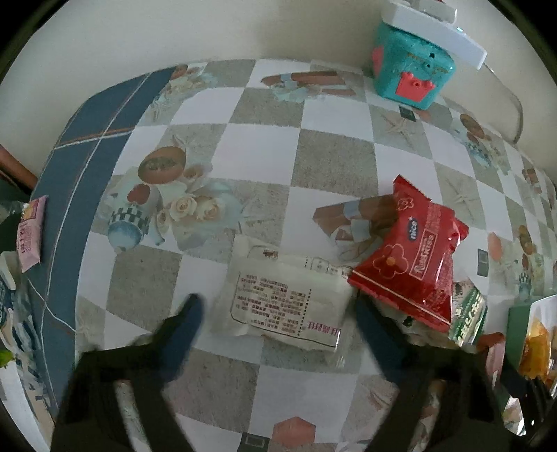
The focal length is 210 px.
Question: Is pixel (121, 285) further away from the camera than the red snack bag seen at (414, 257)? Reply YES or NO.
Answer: YES

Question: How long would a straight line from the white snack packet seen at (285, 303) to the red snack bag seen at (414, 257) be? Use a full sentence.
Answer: The distance from the white snack packet seen at (285, 303) to the red snack bag seen at (414, 257) is 73 millimetres.

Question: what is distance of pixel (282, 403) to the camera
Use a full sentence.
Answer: The z-distance from the camera to pixel (282, 403) is 109 millimetres.

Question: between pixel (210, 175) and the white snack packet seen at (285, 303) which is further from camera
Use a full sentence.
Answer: Checking pixel (210, 175) against the white snack packet seen at (285, 303), the farther from the camera turns out to be pixel (210, 175).

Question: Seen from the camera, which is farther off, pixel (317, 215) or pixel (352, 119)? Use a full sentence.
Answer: Of the two, pixel (317, 215) and pixel (352, 119), the farther is pixel (352, 119).

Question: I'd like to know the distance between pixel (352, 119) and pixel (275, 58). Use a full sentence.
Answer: Pixel (275, 58) lies at a distance from pixel (352, 119) of about 142 millimetres.

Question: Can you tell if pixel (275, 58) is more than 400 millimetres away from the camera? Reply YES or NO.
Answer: NO

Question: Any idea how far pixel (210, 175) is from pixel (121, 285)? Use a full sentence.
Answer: Taking depth into account, pixel (210, 175) and pixel (121, 285) are 113 millimetres apart.

